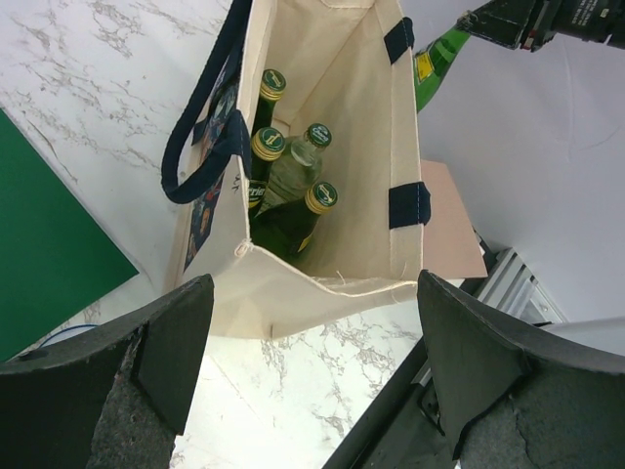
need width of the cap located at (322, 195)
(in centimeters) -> 3.0 cm or so.
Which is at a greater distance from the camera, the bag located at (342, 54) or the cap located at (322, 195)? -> That would be the bag.
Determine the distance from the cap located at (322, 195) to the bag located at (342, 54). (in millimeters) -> Around 214 mm.
